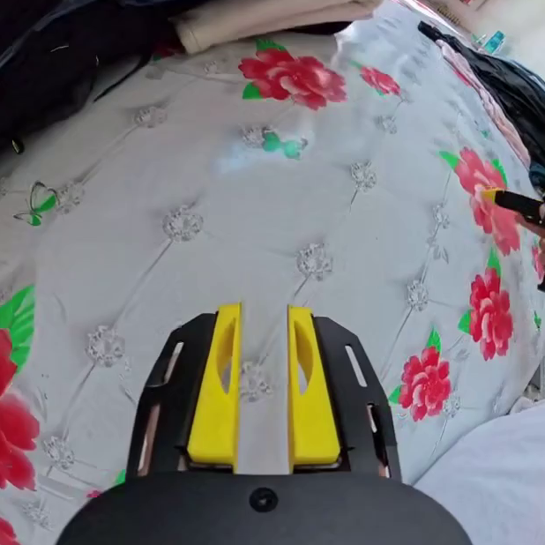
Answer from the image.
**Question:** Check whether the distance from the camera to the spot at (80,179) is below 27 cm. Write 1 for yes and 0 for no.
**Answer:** 1

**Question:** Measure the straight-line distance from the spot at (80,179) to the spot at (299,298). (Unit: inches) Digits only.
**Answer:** 8.5

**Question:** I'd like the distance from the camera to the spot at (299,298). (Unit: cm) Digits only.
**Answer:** 18.9

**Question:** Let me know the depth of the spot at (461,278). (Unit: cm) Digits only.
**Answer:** 23.8

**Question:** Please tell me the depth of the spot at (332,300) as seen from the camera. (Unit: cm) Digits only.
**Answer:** 19.5

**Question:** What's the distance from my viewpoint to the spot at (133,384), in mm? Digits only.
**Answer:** 148

